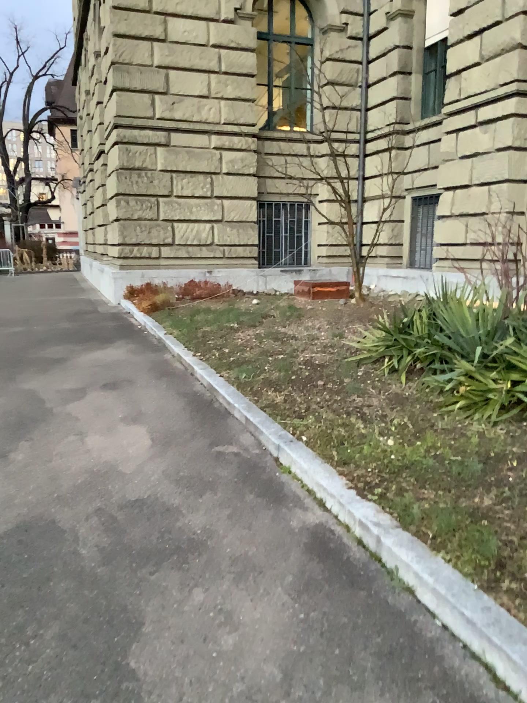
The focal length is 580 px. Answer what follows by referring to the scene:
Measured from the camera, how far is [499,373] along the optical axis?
14.3 feet

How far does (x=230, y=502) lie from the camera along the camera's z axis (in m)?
3.22

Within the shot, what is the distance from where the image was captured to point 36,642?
6.96 ft

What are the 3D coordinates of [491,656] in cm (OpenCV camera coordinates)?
(77, 104, 194)

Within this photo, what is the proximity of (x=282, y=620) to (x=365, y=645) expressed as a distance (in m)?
0.32

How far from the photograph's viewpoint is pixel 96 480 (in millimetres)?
3506

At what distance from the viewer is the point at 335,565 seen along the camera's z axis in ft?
8.59

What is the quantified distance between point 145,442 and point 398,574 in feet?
7.29

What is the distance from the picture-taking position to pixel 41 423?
4555 millimetres

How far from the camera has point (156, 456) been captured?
3.89 m

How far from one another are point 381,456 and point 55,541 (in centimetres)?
194

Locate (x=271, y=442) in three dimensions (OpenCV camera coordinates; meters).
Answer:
(0.06, 0.66, 3.90)

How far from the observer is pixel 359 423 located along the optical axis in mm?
4219

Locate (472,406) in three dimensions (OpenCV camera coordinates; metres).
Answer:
(1.58, 0.47, 4.37)

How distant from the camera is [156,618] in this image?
7.40ft

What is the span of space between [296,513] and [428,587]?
95 centimetres

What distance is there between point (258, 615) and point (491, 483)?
1.51 metres

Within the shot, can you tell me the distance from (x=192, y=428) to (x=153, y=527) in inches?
59.1
